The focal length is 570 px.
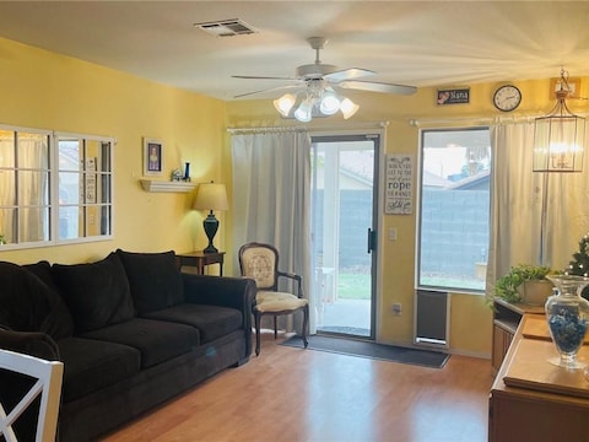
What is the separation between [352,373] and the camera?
455 centimetres

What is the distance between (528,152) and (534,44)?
1286 millimetres

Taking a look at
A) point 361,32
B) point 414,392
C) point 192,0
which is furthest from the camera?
point 414,392

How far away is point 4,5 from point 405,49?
8.12 feet

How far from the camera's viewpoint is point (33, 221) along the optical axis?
3.97 m

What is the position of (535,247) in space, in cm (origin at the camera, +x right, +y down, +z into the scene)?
(201, 22, 481)

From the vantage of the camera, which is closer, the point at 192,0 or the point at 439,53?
the point at 192,0

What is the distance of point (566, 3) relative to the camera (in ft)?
9.68

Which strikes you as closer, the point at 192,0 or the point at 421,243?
the point at 192,0

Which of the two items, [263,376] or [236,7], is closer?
[236,7]

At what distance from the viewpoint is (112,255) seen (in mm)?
4371

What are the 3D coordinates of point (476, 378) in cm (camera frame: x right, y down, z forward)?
(144, 124, 453)

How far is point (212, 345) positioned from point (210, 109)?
2627 mm

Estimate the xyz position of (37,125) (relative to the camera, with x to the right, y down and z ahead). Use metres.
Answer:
(-1.81, -0.67, 3.93)

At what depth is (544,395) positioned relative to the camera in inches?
89.9

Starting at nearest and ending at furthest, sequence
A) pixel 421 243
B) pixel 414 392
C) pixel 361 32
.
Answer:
pixel 361 32, pixel 414 392, pixel 421 243

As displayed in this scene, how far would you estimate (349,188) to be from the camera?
18.5ft

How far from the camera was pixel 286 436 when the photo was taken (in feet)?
11.1

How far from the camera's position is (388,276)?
5445 millimetres

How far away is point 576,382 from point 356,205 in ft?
11.2

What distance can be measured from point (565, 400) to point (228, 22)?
8.38 feet

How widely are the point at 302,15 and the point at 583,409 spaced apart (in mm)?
2333

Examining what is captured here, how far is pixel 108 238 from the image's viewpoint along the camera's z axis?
4.61 m
